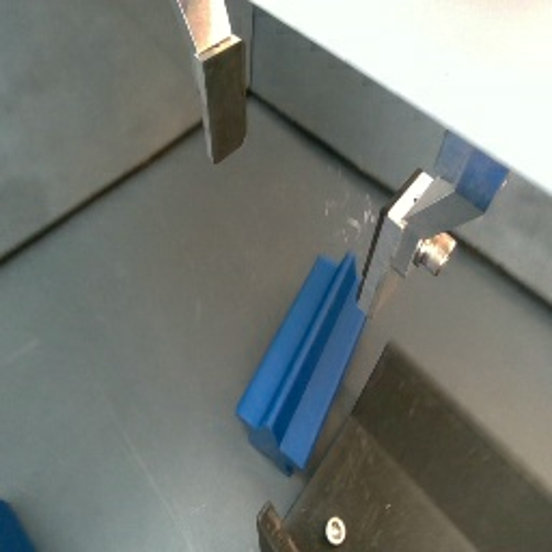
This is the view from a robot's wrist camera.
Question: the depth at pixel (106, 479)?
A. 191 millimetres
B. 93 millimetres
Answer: A. 191 millimetres

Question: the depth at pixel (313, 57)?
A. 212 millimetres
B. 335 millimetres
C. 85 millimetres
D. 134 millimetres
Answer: B. 335 millimetres

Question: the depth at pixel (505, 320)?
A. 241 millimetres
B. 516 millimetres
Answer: A. 241 millimetres

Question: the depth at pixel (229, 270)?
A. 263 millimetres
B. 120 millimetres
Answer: A. 263 millimetres

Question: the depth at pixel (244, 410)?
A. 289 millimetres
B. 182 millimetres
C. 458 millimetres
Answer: B. 182 millimetres

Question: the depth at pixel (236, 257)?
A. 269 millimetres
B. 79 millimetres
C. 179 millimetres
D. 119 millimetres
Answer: A. 269 millimetres

